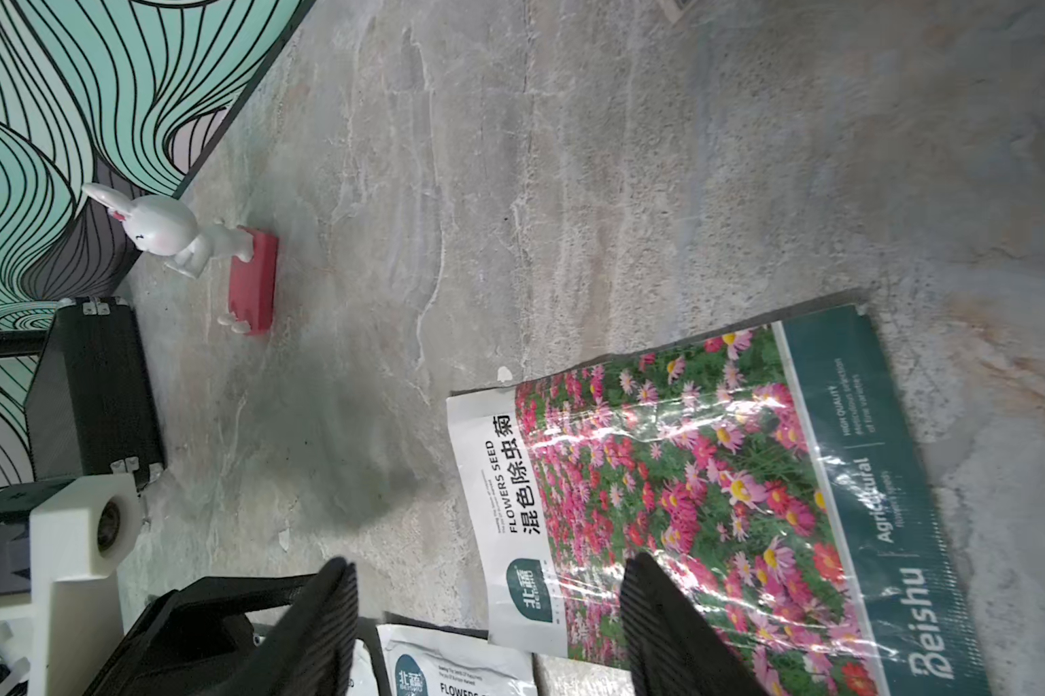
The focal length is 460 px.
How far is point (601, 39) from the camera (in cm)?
18.1
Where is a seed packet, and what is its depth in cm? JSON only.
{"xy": [727, 452], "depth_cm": 16.0}
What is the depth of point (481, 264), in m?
0.221
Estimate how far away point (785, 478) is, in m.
0.150
